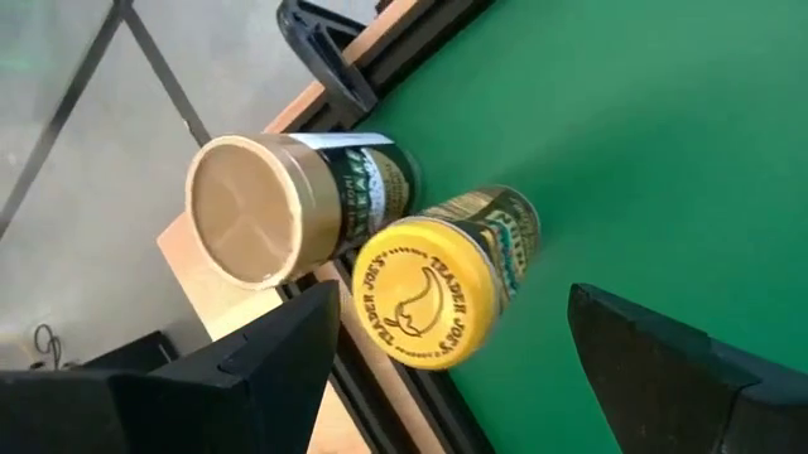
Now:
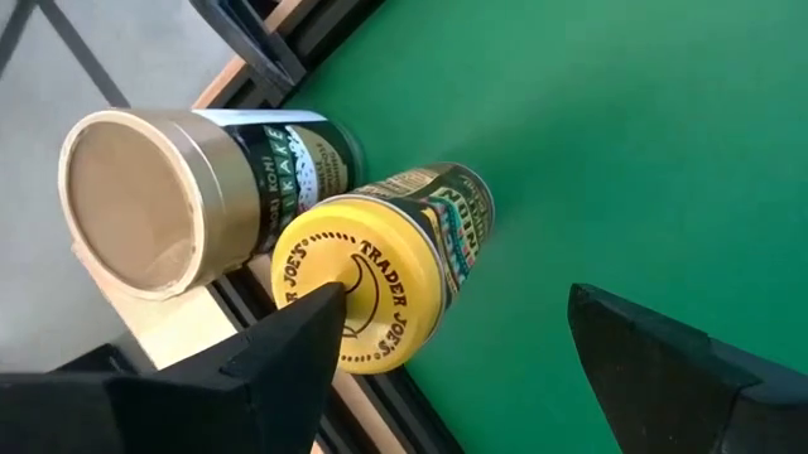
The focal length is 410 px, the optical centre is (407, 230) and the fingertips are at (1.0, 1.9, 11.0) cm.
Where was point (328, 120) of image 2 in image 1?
[394, 143]
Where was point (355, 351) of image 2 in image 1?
[418, 348]
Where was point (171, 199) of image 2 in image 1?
[275, 208]
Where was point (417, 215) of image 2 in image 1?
[477, 236]
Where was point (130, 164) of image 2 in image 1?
[248, 179]
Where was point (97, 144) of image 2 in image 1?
[224, 161]
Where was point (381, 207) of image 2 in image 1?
[448, 229]
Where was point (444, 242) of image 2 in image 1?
[499, 260]
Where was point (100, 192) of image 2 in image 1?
[222, 199]
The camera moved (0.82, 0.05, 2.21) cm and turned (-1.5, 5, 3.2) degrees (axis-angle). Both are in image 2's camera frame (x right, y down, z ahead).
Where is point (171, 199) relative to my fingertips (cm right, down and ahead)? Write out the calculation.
Same point in image 1: (275, 208)
Lens distortion: small
With the camera's turn undone = (275, 208) rotated by (1.5, -5, -3.2) degrees = (233, 205)
Parallax in x = 233 − 171 = 62 px
Pixels from centre = 233 − 407 = -174 px
Depth = (focal length × move right − pixels from centre × move ahead) ÷ parallax = (410 × 0.82 − (-174) × 2.21) ÷ 62 = (336.2 − (-384.54)) ÷ 62 = 720.74 ÷ 62 = 11.6 cm
Right of the camera = (x − centre x) × depth ÷ focal length = (171 − 407) × 11.6 ÷ 410 = -6.7 cm
Down from the camera = (y − centre y) × depth ÷ focal length = (199 − 230) × 11.6 ÷ 410 = -0.9 cm
Offset = (right, down, depth) − fingertips = (-6.7, -0.9, 11.6) − (1.0, 1.9, 11.0) = (-7.7, -2.8, 0.6) cm
Would the fingertips close on that exact spot? no
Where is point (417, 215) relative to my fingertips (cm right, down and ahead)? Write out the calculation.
Same point in image 1: (477, 236)
Lens distortion: small
With the camera's turn undone = (477, 236) rotated by (1.5, -5, -3.2) degrees = (441, 222)
Parallax in x = 441 − 417 = 24 px
Pixels from centre = 441 − 407 = 34 px
Depth = (focal length × move right − pixels from centre × move ahead) ÷ parallax = (410 × 0.82 − 34 × 2.21) ÷ 24 = (336.2 − 75.14) ÷ 24 = 261.06 ÷ 24 = 10.9 cm
Right of the camera = (x − centre x) × depth ÷ focal length = (417 − 407) × 10.9 ÷ 410 = 0.3 cm
Down from the camera = (y − centre y) × depth ÷ focal length = (215 − 230) × 10.9 ÷ 410 = -0.4 cm
Offset = (right, down, depth) − fingertips = (0.3, -0.4, 10.9) − (1.0, 1.9, 11.0) = (-0.7, -2.3, -0.1) cm
Would the fingertips close on that exact spot? no
